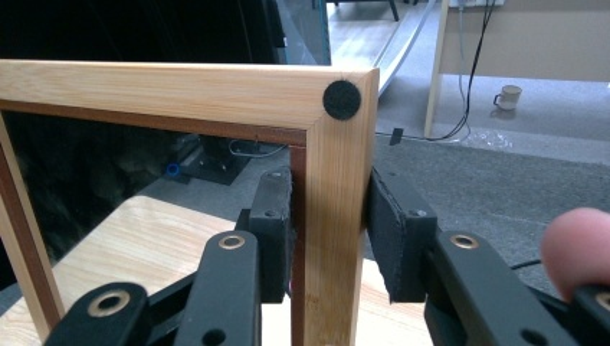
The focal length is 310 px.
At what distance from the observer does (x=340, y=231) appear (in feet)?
0.308

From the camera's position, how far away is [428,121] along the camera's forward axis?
1.488m

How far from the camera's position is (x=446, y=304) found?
0.068 metres

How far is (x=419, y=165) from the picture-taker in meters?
1.391

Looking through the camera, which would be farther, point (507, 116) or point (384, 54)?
point (384, 54)

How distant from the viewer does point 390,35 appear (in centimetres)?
250.9

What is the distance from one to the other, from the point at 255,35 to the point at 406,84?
43.37 inches

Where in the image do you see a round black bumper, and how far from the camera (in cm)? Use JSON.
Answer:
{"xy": [343, 100], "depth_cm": 8.1}

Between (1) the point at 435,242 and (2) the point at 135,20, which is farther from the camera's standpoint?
(2) the point at 135,20

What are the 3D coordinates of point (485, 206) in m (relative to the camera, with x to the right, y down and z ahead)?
(0.686, 0.129, 1.178)

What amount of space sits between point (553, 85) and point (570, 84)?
0.087 m

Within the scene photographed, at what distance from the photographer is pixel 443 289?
0.067 m

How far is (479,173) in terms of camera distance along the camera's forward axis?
1.306 meters

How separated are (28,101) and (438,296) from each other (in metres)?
0.180

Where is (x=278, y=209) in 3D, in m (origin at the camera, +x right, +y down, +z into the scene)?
(-0.006, 0.009, 0.076)

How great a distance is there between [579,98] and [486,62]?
30.63 inches

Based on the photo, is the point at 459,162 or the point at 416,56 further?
the point at 416,56

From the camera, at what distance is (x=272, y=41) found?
48.54 inches
